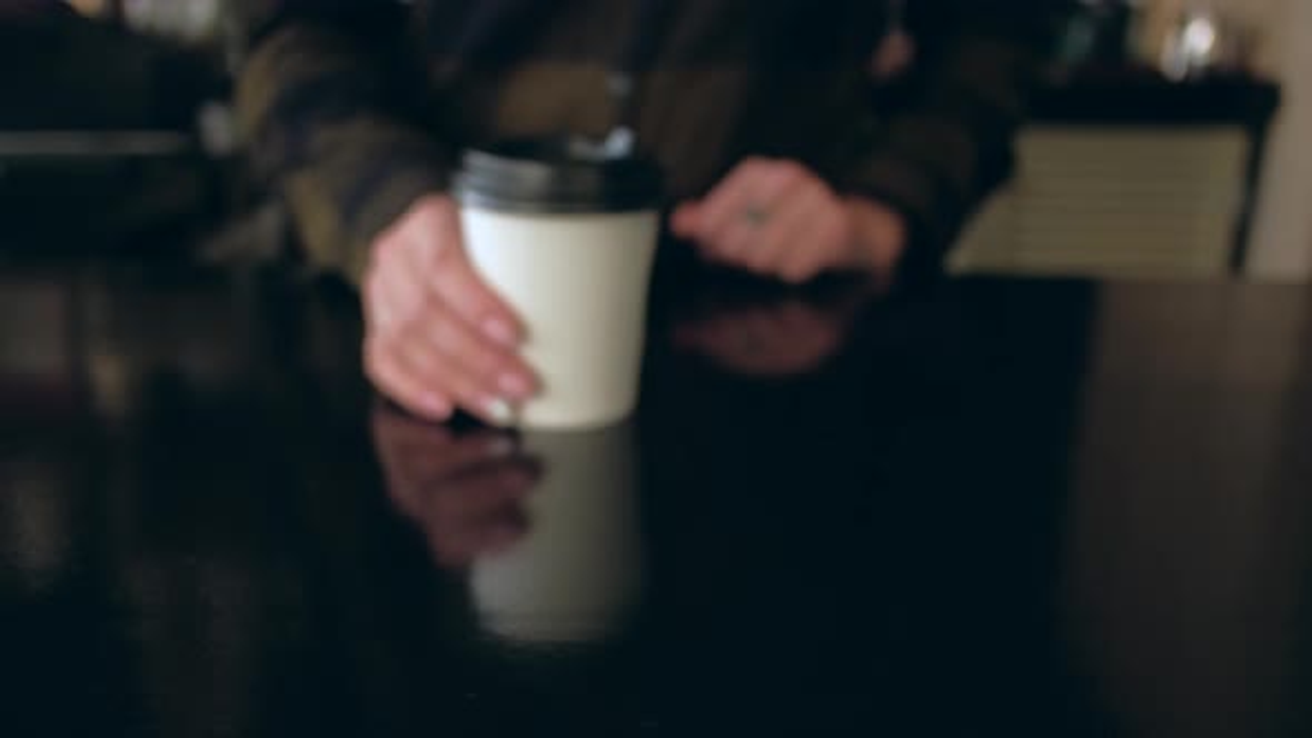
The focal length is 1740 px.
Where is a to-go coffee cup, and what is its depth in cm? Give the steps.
Position in the image: (568, 267)
Edge pixels: (541, 141), (603, 425)
Size in the image = √((603 − 541)² + (425 − 141)²) = 291 px
Physical size ≈ 12.7 cm
Depth = focal length × physical size ÷ size in the image = 1740 × 12.7 ÷ 291 = 75.9 cm
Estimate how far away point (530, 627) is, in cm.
61.8
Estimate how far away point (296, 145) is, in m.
1.11
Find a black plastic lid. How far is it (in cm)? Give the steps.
Position in the image: (557, 178)
Edge pixels: (456, 174), (663, 183)
Size in the image = √((663 − 456)² + (183 − 174)²) = 207 px
Physical size ≈ 8.8 cm
Depth = focal length × physical size ÷ size in the image = 1740 × 8.8 ÷ 207 = 74.0 cm
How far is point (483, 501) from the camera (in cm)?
71.9
